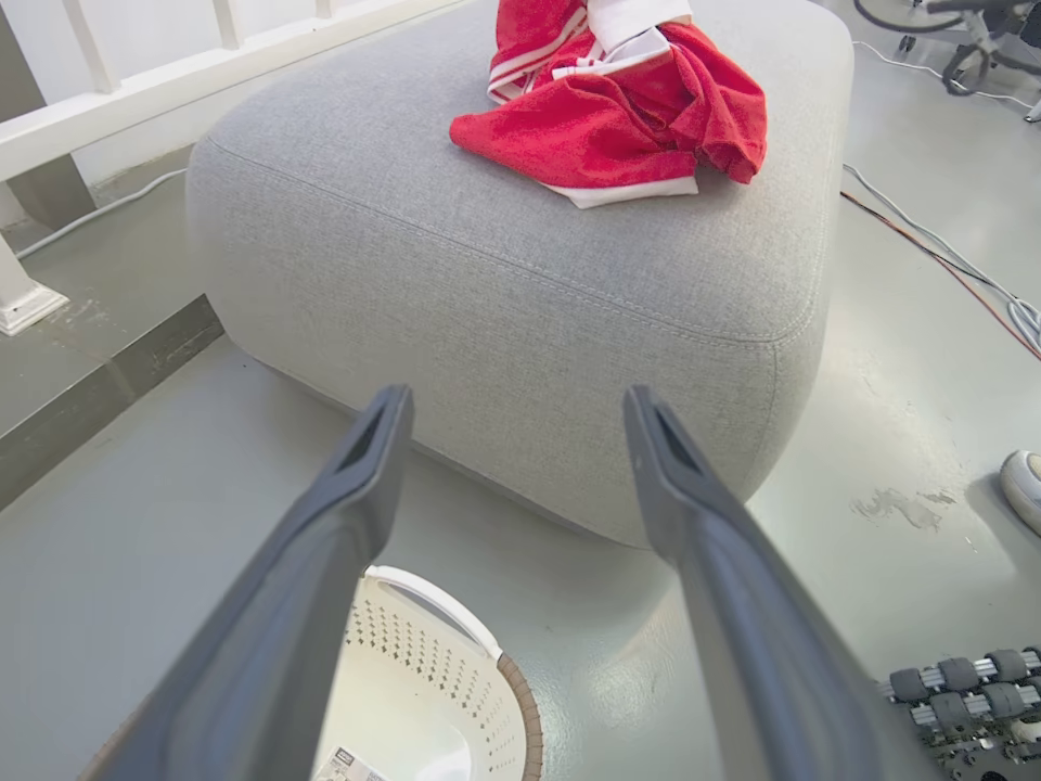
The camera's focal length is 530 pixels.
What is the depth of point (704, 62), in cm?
36.0
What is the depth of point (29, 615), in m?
0.458
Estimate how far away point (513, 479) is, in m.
0.458
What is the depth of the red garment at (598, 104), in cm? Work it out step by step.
Physical span ≈ 17.5 cm
Endpoints: (502, 104), (763, 104)
Span in the image = 763 − 502 = 261 px
Depth = focal length × physical span / span in the image = 530 × 17.5 / 261 = 35.5 cm
